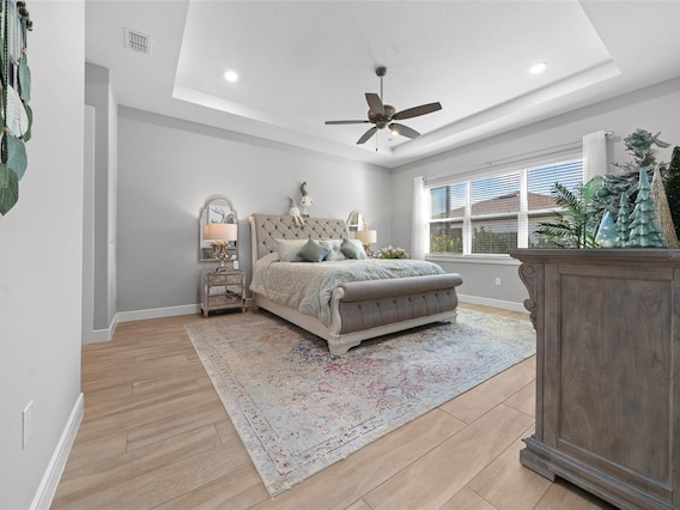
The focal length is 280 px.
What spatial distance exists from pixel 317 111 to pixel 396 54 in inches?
59.4

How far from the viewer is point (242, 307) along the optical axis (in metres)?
3.98

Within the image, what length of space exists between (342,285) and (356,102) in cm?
270

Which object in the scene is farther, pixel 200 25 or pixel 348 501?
pixel 200 25

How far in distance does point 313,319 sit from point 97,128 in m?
2.90

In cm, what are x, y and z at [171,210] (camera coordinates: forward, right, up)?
(381, -234, 63)

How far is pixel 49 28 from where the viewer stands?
1078mm

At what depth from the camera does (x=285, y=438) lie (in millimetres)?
1398

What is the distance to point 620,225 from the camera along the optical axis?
1.11 meters

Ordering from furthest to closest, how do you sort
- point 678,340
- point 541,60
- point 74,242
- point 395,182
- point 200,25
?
point 395,182, point 541,60, point 200,25, point 74,242, point 678,340

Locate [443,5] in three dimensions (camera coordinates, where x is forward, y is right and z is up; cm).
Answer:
(233, 83, 203)

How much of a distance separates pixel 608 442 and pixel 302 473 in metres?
1.18

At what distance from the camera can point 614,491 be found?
41.7 inches

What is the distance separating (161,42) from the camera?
247cm

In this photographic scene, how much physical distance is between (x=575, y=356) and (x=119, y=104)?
4951 mm

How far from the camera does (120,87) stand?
10.2 feet

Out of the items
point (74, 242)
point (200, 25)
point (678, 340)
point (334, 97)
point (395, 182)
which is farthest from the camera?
point (395, 182)

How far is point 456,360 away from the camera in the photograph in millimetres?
2408

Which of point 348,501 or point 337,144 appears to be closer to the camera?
point 348,501

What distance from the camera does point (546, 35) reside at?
2.71 meters

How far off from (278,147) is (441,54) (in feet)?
9.07

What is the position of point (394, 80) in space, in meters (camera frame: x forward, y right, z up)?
(3.37, 0.63, 2.06)

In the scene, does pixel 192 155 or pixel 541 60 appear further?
pixel 192 155
